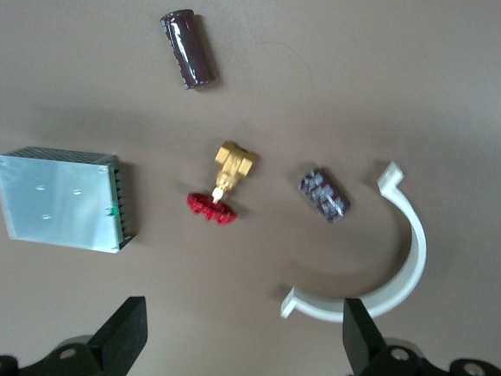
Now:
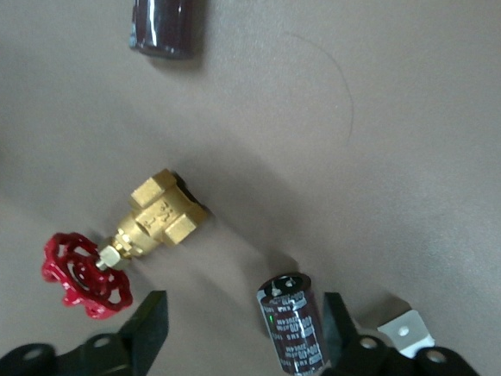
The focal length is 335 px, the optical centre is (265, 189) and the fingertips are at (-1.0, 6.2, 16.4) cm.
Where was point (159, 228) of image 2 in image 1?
[234, 171]
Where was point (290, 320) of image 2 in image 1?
[318, 192]
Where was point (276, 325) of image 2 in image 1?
[312, 197]
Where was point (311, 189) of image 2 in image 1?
[305, 119]
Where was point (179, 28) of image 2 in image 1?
[205, 70]
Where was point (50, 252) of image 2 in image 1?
[191, 201]
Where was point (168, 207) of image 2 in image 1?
[235, 158]
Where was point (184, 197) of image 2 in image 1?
[241, 152]
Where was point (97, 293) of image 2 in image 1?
[219, 213]
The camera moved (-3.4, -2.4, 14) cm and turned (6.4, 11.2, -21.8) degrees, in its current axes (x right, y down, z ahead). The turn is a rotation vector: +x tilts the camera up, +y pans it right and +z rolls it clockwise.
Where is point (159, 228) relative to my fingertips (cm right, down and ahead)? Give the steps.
Match in image 1: (234, 171)
Lens distortion: small
With the camera's turn undone = (234, 171) rotated by (-6.4, -11.2, 21.8) degrees = (170, 184)
Parallax in y = 184 - 228 = -44 px
Pixels from centre = 184 - 189 = -5 px
Depth = (focal length * move down - pixels from centre * move ahead) / parallax = (335 * (-2.4) - (-5) * 14) / (-44) = (-804 - (-70)) / (-44) = -734 / (-44) = 16.7 cm
Right of the camera = (x - centre x) * depth / focal length = (159 - 265) * 16.7 / 335 = -5.3 cm
Down from the camera = (y - centre y) * depth / focal length = (228 - 189) * 16.7 / 335 = 1.9 cm
From the fingertips = (right, down, depth) - fingertips = (-5.3, 1.9, 16.7) - (-1.0, 6.2, 16.4) = (-4.3, -4.3, 0.3) cm
If I closed now, would that point be between the fingertips? no
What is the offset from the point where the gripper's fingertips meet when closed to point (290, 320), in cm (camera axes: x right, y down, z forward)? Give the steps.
Match in image 1: (318, 192)
Lens distortion: small
With the camera's turn undone = (318, 192) rotated by (-6.4, -11.2, 21.8) degrees = (242, 236)
Parallax in y = 236 - 320 = -84 px
Pixels from centre = 236 - 189 = 47 px
Depth = (focal length * move down - pixels from centre * move ahead) / parallax = (335 * (-2.4) - 47 * 14) / (-84) = (-804 - 658) / (-84) = -1462 / (-84) = 17.4 cm
Right of the camera = (x - centre x) * depth / focal length = (290 - 265) * 17.4 / 335 = 1.3 cm
Down from the camera = (y - centre y) * depth / focal length = (320 - 189) * 17.4 / 335 = 6.8 cm
From the fingertips = (right, down, depth) - fingertips = (1.3, 6.8, 17.4) - (-1.0, 6.2, 16.4) = (2.3, 0.6, 1.0) cm
If I closed now, would that point be between the fingertips? maybe
